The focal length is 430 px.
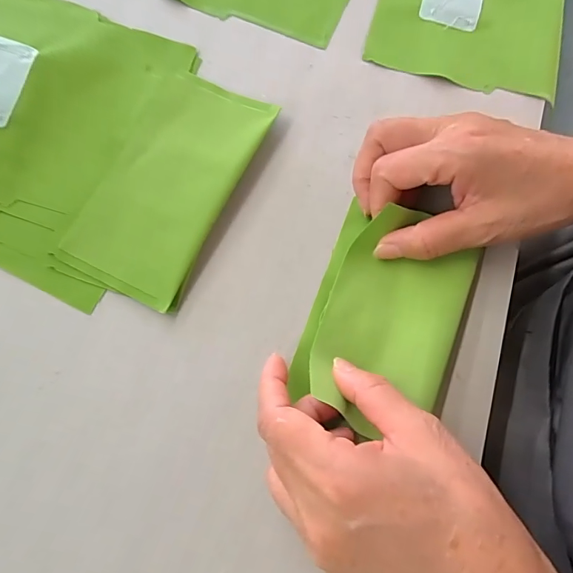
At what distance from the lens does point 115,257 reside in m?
0.260

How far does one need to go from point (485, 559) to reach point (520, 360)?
0.177 meters

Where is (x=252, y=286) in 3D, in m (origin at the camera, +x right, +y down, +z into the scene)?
(-0.021, 0.000, 0.264)

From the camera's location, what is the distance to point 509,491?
273mm

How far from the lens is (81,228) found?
0.263m

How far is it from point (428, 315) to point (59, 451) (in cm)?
23.2

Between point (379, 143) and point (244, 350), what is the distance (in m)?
0.144

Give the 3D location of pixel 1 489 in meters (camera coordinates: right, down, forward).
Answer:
(-0.168, 0.120, 0.250)

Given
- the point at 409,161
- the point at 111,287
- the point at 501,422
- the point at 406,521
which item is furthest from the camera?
the point at 501,422

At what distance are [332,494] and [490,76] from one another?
11.40 inches

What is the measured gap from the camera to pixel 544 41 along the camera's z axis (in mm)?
301

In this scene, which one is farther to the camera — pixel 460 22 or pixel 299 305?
pixel 460 22

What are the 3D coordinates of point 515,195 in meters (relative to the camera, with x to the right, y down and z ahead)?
(0.119, -0.047, 0.221)

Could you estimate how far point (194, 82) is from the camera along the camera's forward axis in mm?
291

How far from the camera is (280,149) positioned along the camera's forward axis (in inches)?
11.13

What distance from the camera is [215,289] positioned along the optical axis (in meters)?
0.260

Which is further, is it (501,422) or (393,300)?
(501,422)

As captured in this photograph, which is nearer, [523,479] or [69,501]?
[69,501]

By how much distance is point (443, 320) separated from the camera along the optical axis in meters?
0.250

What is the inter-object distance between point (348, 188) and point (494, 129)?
91 mm

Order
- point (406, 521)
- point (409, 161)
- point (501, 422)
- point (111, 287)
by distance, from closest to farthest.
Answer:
point (406, 521) → point (409, 161) → point (111, 287) → point (501, 422)

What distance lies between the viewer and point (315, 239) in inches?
10.82

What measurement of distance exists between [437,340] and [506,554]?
0.111 meters
